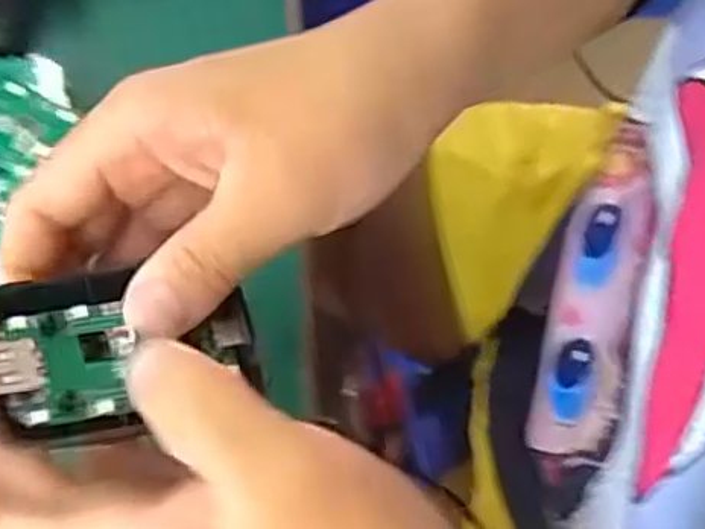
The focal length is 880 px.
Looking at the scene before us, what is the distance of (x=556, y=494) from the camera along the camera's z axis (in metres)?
0.290

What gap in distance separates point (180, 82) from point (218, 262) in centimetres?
4.6

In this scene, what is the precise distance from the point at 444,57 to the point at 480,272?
0.299 meters

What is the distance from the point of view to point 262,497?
0.610ft

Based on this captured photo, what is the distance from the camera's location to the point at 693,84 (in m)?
0.259

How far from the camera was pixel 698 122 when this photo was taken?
0.252 m

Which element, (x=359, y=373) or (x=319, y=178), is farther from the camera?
(x=359, y=373)

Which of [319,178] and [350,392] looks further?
[350,392]

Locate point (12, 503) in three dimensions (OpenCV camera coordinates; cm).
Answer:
(-8.0, 5.6, 20.3)

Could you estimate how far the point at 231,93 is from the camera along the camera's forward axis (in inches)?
8.48

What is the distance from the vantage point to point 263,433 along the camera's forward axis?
0.626 feet

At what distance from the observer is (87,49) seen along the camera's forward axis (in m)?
0.392

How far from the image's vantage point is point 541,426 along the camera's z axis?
0.309 meters

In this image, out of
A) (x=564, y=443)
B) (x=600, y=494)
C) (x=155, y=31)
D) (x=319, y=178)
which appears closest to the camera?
(x=319, y=178)

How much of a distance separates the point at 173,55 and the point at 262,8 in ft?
0.159

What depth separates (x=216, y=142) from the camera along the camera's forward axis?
219 mm

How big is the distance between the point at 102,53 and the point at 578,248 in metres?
0.228

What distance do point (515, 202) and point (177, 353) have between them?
0.345 metres

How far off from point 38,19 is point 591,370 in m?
0.269

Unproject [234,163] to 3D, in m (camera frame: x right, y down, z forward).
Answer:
(-0.029, -0.025, 0.215)

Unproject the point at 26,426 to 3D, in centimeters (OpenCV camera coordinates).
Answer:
(-7.6, 3.8, 20.2)

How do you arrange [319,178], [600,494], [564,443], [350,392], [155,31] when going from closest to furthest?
[319,178] < [600,494] < [564,443] < [155,31] < [350,392]

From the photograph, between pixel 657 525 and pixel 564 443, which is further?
pixel 564 443
